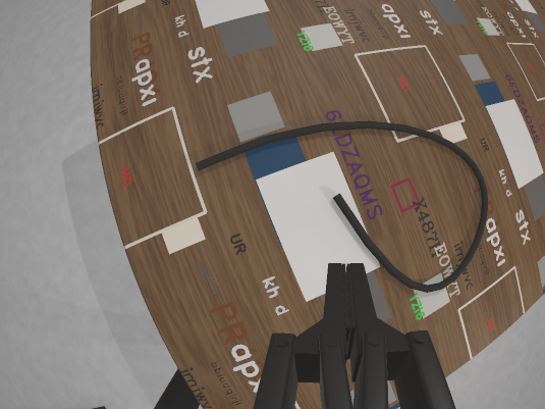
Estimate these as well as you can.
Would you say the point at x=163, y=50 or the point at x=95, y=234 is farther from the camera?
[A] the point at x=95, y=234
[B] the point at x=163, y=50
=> [A] the point at x=95, y=234
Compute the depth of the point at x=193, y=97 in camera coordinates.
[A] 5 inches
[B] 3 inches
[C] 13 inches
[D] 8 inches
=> [D] 8 inches
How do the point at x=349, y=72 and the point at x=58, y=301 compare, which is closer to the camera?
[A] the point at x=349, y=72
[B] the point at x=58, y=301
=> [A] the point at x=349, y=72
